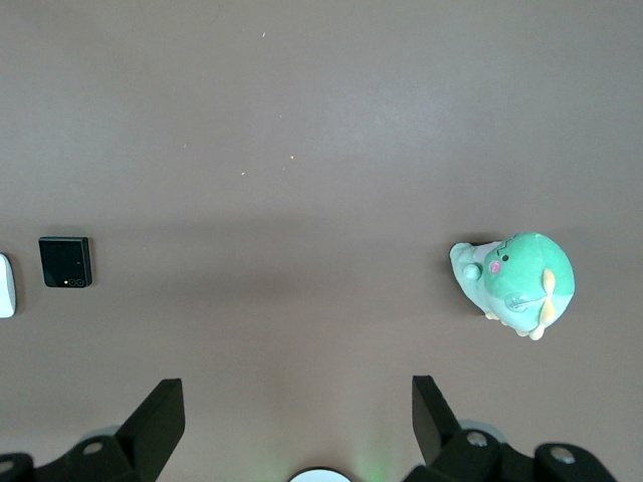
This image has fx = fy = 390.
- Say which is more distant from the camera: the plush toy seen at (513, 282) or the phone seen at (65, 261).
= phone
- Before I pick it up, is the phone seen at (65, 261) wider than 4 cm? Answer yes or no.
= Yes
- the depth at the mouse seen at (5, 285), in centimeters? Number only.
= 63.0
